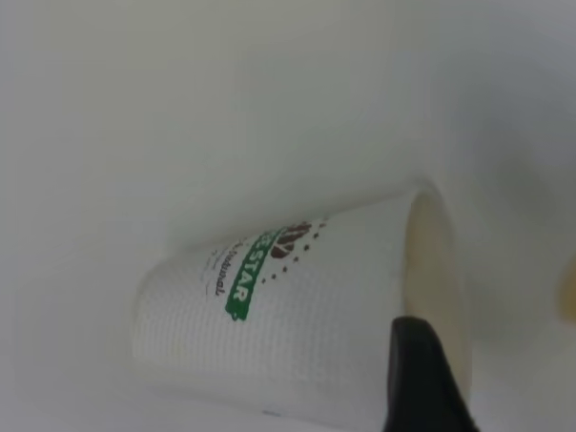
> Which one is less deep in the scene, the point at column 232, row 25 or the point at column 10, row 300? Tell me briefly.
Looks like the point at column 232, row 25.
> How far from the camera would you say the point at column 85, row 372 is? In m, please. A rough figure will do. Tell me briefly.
Looks like 0.34 meters.
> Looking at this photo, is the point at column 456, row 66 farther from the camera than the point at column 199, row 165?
no
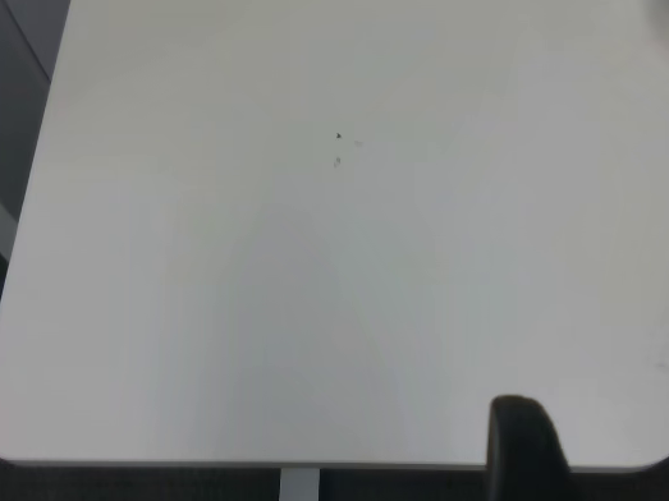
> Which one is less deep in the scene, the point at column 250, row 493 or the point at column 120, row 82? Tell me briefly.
Looks like the point at column 120, row 82.
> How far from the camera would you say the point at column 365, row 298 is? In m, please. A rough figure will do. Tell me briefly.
Looks like 0.52 meters.
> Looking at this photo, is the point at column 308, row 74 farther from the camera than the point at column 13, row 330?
yes
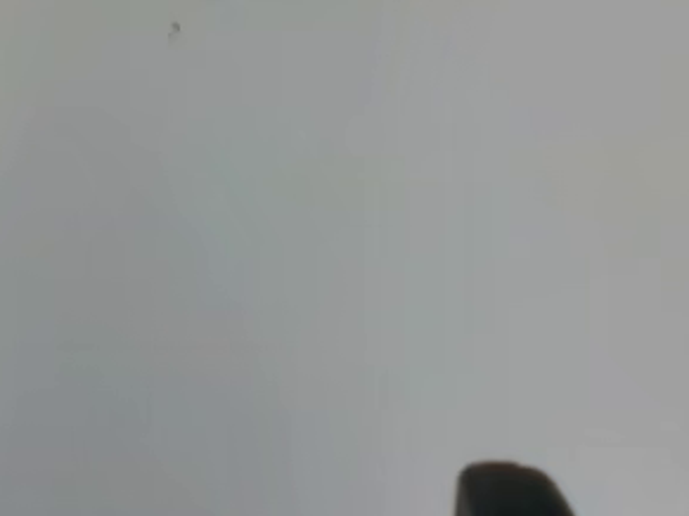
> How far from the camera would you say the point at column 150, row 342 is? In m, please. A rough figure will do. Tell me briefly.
Looks like 0.51 meters.
